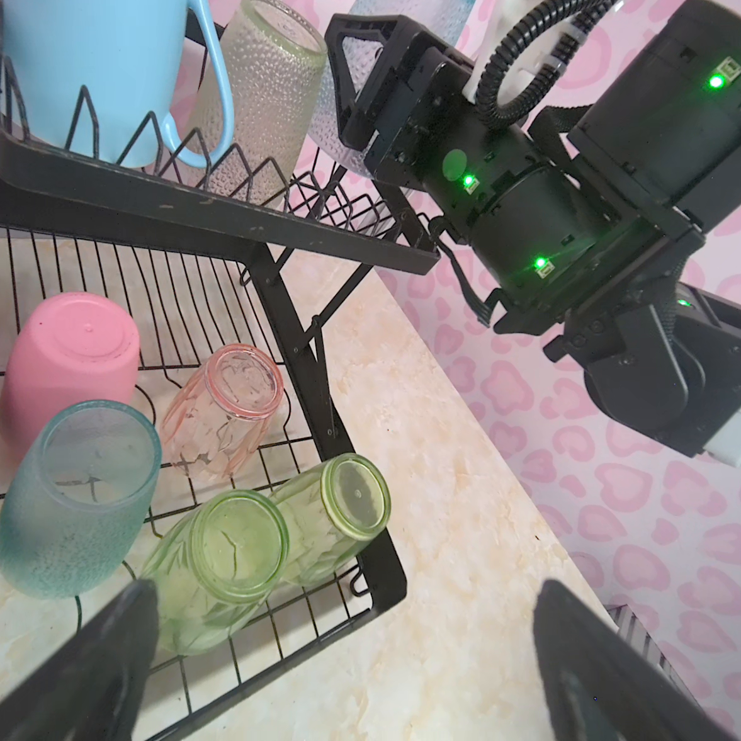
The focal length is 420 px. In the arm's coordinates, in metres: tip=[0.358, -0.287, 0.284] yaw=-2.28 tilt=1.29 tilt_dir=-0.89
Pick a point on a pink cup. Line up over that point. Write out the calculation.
Pink cup: pixel (74, 359)
Where the gripper would land: (94, 737)
Error right in the picture: about -0.089 m
Error up in the picture: about 0.144 m
Picture right, in the arm's axes = (cos(yaw), sin(yaw)) = (cos(-2.28), sin(-2.28)) = (-0.651, -0.759)
Picture up, in the arm's axes = (-sin(yaw), cos(yaw)) = (0.759, -0.651)
Move = error right * picture right + error up * picture up = -0.089 * (-0.651, -0.759) + 0.144 * (0.759, -0.651) = (0.167, -0.026) m
Goal = tip + move = (0.358, -0.287) + (0.167, -0.026) = (0.525, -0.313) m
Distance to move = sqrt(0.167^2 + (-0.026)^2) = 0.169 m
Already lined up (within 0.02 m)? 0.169 >= 0.02, so no
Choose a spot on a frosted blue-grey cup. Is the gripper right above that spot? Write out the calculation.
Frosted blue-grey cup: pixel (78, 498)
Where the gripper would land: (94, 737)
Error right in the picture: about -0.059 m
Error up in the picture: about 0.068 m
Picture right, in the arm's axes = (cos(yaw), sin(yaw)) = (cos(-2.28), sin(-2.28)) = (-0.651, -0.759)
Picture up, in the arm's axes = (-sin(yaw), cos(yaw)) = (0.759, -0.651)
Move = error right * picture right + error up * picture up = -0.059 * (-0.651, -0.759) + 0.068 * (0.759, -0.651) = (0.090, 0.001) m
Goal = tip + move = (0.358, -0.287) + (0.090, 0.001) = (0.448, -0.286) m
Distance to move = sqrt(0.090^2 + 0.001^2) = 0.090 m
Lined up (within 0.02 m)? 0.090 >= 0.02, so no
